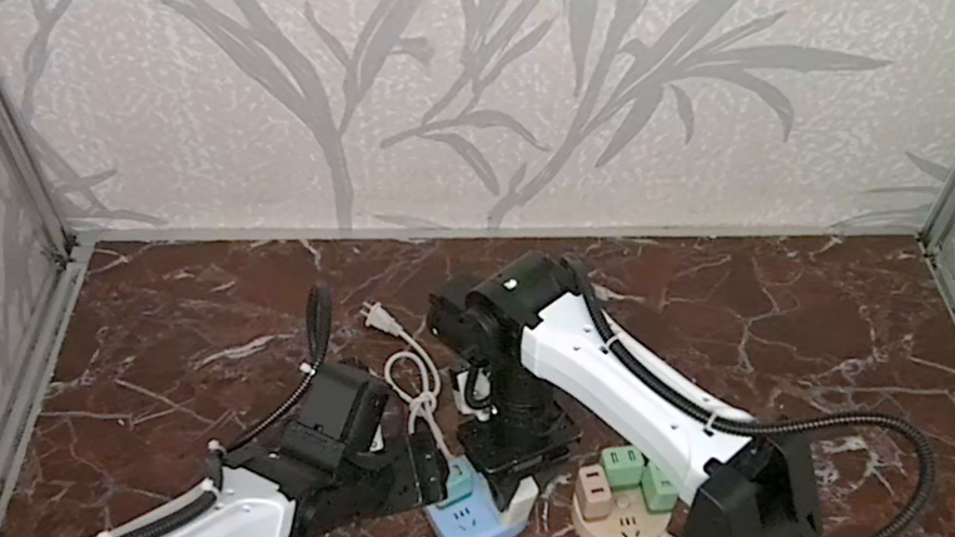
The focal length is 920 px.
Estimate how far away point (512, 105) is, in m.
1.131
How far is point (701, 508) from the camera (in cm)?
61.0
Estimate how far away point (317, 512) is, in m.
0.665
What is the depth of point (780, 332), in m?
1.151
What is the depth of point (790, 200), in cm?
126.2
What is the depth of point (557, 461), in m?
0.846
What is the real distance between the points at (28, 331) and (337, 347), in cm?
42.3
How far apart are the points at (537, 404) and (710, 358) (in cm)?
40.1
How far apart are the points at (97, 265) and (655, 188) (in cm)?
74.9
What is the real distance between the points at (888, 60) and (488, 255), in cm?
53.5
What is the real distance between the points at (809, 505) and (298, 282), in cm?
73.5
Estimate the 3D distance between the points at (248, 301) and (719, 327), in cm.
59.5
